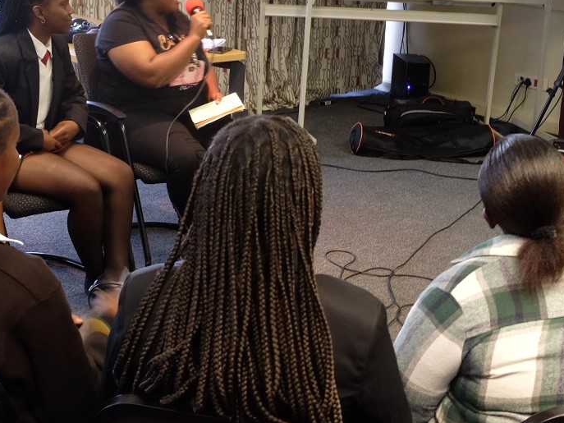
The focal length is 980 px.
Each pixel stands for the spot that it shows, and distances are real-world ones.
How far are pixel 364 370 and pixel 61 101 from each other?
2.13 m

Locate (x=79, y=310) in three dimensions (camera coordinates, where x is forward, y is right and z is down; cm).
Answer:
(304, -61, 29)

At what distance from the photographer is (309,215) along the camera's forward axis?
123cm

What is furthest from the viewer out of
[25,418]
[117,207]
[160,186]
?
[160,186]

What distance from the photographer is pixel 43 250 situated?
357cm

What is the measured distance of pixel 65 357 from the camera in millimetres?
1453

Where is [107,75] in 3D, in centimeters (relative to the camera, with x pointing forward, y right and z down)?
(330, -57, -45)

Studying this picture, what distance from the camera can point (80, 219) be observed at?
296 cm

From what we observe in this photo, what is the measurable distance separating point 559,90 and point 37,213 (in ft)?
11.3

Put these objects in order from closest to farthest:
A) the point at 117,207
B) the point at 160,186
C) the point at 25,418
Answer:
1. the point at 25,418
2. the point at 117,207
3. the point at 160,186

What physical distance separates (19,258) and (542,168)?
2.47ft

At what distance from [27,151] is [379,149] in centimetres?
226

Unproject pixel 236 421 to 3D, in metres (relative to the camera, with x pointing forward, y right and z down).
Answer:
(1.20, -0.05, 0.25)

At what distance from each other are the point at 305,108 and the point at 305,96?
0.35 m

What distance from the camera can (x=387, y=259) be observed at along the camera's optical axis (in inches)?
140

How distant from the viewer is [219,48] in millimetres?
3859

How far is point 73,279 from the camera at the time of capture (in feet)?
10.8

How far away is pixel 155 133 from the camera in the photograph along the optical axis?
10.5ft

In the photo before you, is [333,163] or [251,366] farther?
[333,163]

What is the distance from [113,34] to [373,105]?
9.66ft

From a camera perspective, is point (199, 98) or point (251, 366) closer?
point (251, 366)

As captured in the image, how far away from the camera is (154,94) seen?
10.8 feet

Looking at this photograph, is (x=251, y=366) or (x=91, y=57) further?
(x=91, y=57)
